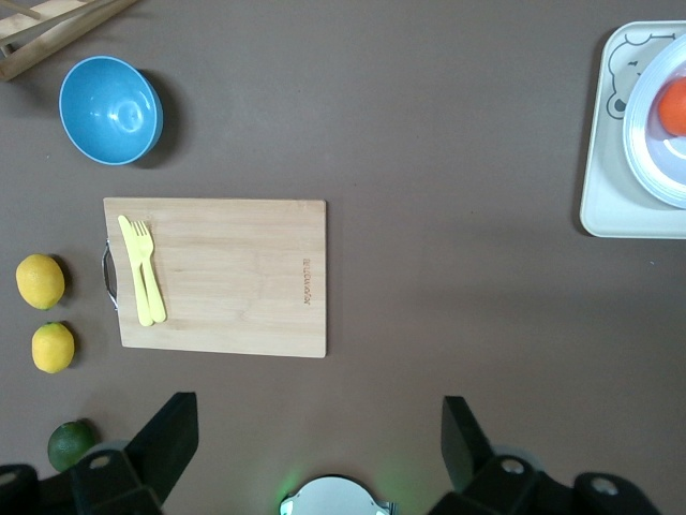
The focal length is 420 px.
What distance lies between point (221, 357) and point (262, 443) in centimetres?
16.6

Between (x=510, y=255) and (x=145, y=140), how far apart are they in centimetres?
53.9

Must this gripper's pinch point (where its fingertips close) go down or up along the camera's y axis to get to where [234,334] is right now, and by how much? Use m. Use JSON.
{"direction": "down", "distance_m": 0.049}

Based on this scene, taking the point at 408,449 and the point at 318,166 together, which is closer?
the point at 318,166

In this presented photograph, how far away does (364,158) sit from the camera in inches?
22.66

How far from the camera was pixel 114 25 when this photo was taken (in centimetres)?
56.2

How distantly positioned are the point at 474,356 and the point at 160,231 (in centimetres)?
50.6

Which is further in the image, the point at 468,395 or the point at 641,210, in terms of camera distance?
the point at 468,395

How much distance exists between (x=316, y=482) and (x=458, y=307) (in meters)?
0.38

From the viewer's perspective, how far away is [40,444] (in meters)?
0.74

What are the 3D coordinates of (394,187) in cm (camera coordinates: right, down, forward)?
(6.8, -10.5, 58.2)

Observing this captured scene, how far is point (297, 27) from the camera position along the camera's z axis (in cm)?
54.3

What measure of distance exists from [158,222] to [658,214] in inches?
27.63

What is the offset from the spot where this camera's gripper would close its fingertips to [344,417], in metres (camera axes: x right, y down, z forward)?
(0.008, 0.190, 0.507)

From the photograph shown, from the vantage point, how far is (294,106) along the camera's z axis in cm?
56.7

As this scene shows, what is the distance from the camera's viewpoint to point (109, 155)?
568 mm

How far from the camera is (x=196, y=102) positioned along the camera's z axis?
1.892 feet

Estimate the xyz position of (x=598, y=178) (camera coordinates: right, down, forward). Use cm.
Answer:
(33.9, -11.2, 55.4)

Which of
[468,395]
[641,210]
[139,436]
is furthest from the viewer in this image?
[468,395]

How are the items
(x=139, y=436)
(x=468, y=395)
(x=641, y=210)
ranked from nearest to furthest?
(x=139, y=436) → (x=641, y=210) → (x=468, y=395)

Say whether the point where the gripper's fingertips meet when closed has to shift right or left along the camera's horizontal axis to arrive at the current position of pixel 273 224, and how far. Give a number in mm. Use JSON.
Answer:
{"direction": "left", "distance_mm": 93}

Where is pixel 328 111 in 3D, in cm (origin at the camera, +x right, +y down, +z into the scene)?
(-2.4, -20.6, 56.5)

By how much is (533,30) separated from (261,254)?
1.532 feet

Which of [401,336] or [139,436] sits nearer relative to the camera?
[139,436]

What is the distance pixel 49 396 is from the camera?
27.96 inches

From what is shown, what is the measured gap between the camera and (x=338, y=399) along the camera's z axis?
0.66 meters

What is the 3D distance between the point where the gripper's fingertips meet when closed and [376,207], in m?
0.45
